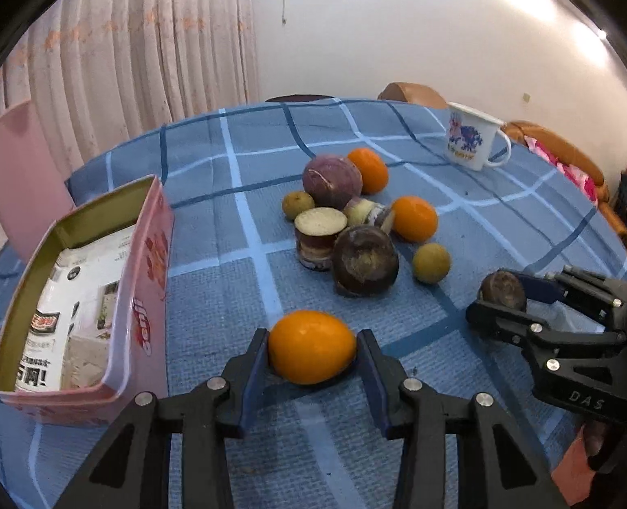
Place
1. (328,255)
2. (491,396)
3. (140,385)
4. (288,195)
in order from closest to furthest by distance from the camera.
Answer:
(491,396), (140,385), (328,255), (288,195)

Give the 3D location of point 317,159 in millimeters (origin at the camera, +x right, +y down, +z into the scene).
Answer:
(4, -78, 195)

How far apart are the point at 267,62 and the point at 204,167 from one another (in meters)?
2.44

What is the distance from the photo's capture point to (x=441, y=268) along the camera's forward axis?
146 millimetres

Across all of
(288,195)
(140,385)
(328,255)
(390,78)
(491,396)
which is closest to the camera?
(491,396)

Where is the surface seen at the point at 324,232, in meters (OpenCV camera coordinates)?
(0.007, -0.013, 0.150)

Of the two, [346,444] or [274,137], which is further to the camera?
[274,137]

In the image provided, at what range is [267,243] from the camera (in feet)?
0.61

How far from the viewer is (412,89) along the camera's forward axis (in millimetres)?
1174

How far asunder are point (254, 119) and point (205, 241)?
0.26 m

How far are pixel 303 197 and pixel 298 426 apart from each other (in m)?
0.16

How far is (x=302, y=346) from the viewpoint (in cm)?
9.6

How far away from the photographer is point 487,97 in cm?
175.7

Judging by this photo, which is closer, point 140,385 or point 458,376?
point 140,385

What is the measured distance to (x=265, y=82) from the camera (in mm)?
2067

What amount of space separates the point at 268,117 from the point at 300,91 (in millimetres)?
2280

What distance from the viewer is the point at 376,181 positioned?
0.22 m

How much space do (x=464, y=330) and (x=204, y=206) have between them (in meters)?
0.24

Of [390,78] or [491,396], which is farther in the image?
[390,78]

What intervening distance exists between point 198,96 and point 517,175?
5.830ft

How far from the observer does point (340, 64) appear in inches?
75.32

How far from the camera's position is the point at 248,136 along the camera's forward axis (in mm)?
345

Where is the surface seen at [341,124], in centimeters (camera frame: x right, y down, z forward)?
(4.7, -22.2, 38.3)
